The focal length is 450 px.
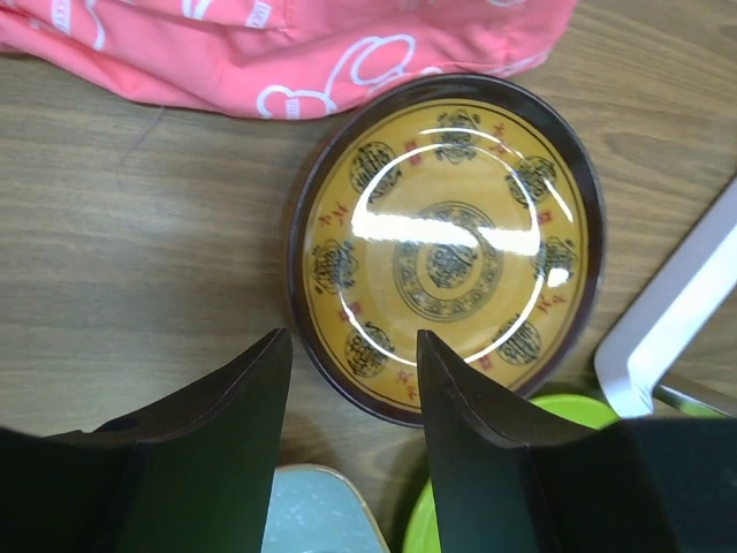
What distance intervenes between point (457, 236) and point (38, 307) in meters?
0.168

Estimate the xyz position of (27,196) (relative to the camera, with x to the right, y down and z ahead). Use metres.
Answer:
(-0.119, -0.029, 0.154)

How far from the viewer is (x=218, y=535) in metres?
0.079

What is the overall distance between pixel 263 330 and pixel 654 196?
215mm

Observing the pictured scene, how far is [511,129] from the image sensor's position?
0.197 metres

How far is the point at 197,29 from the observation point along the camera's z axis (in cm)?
12.8

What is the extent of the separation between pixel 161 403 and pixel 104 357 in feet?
0.345

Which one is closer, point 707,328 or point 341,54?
point 341,54

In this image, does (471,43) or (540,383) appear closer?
(471,43)

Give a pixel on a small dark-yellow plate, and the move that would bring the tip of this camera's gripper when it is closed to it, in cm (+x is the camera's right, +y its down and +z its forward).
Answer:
(449, 248), offset (4.2, -3.4, 5.6)

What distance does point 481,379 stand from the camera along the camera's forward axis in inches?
3.88

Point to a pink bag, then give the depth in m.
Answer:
[288,45], 0.134 m

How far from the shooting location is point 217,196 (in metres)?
0.173

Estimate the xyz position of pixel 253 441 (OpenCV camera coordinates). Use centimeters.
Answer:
(-2.6, 3.6, 10.1)

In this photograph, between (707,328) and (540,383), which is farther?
(707,328)

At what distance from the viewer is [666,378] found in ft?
0.798

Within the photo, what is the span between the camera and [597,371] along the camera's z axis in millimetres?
236

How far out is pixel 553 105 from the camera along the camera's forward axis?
0.693ft

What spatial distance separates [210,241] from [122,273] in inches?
1.33
